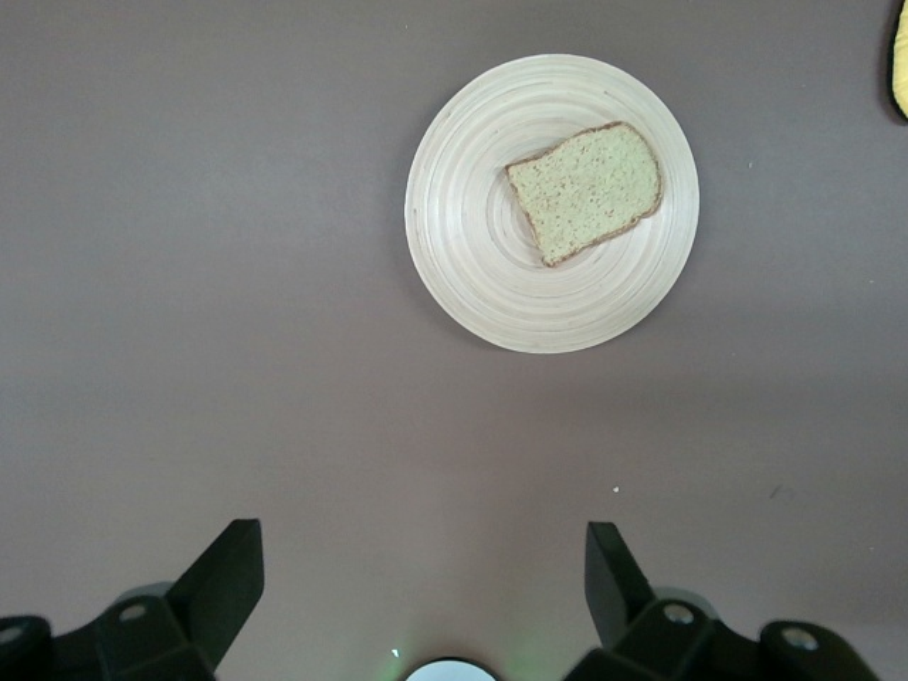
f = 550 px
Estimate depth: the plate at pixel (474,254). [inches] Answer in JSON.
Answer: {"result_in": 23.9}
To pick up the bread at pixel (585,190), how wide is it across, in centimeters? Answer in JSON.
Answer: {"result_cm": 14.1}
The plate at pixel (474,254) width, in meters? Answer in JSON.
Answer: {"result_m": 0.304}
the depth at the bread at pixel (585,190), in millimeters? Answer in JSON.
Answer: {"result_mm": 572}
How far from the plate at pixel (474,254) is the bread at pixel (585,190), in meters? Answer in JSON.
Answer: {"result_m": 0.134}
